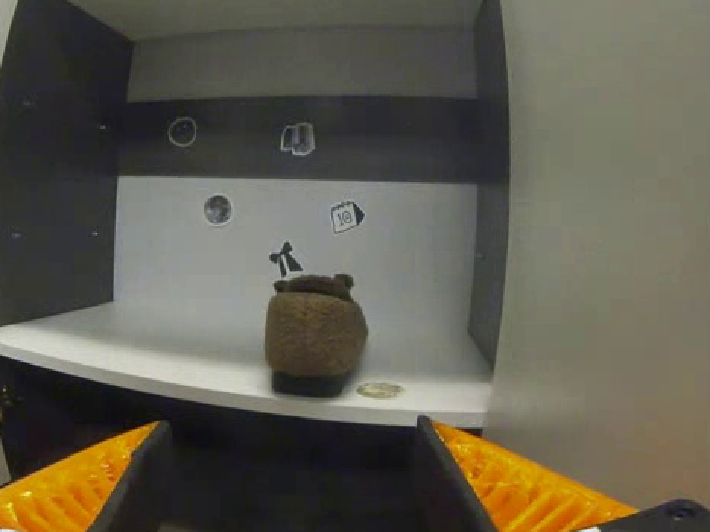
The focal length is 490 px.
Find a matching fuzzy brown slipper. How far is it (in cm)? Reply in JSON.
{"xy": [315, 336], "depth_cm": 35.7}
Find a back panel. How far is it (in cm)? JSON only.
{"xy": [294, 222], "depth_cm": 66.1}
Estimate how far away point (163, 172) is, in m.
0.702
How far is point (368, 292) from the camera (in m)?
0.640
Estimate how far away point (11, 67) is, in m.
0.452
